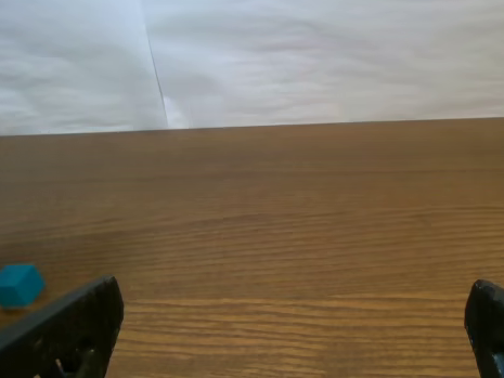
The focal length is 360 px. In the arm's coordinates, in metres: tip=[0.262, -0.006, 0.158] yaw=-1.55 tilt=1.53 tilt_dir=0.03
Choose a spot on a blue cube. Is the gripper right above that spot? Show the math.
Blue cube: at (16, 283)
Going straight down, the gripper lands: below the image
Offset right in the image ≈ -0.251 m
Offset up in the image ≈ 0.146 m
Image right, in the arm's axes = (cos(yaw), sin(yaw)) = (cos(-1.55), sin(-1.55)) = (0.021, -1.000)
Image up, in the arm's axes = (-sin(yaw), cos(yaw)) = (1.000, 0.021)
Move = offset right × image right + offset up × image up = -0.251 × (0.021, -1.000) + 0.146 × (1.000, 0.021) = (0.141, 0.254) m
New position = tip + move = (0.262, -0.006) + (0.141, 0.254) = (0.403, 0.248) m
Distance to move = √(0.141² + 0.254²) = 0.291 m
Lined up (within 0.02 m)? 0.291 ≥ 0.02, so no
